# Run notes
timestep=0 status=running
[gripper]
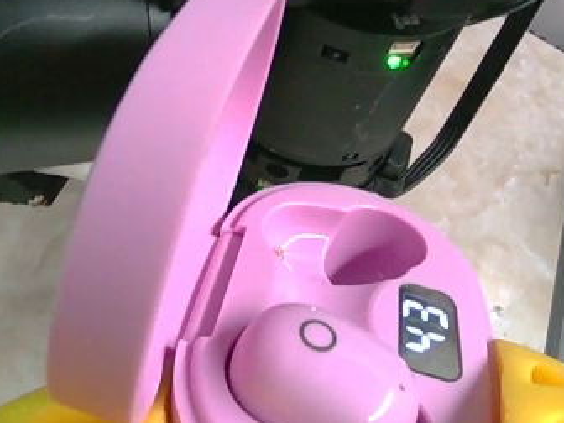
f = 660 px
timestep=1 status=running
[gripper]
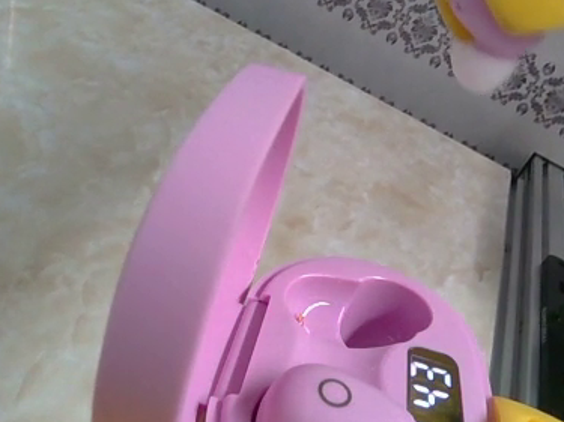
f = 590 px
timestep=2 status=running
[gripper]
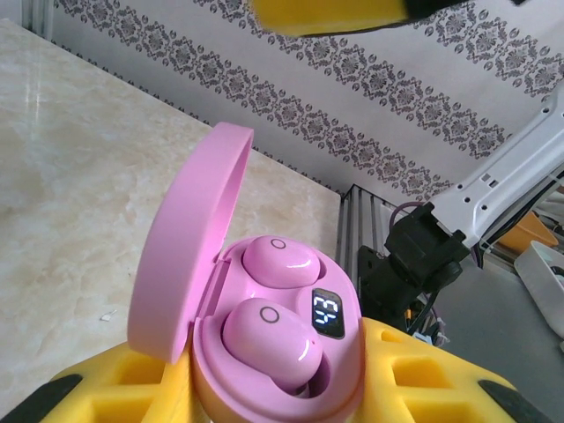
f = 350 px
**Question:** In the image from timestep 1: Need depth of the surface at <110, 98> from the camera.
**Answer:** 497 mm

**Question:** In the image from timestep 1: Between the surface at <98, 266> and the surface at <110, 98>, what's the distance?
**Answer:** 183 mm

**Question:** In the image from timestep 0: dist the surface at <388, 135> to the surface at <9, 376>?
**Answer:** 187 mm

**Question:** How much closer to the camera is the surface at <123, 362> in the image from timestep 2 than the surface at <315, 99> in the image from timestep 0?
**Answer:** 80 mm

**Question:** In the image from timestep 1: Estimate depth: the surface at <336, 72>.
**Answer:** 751 mm

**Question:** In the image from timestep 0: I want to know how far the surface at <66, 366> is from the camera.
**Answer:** 65 mm

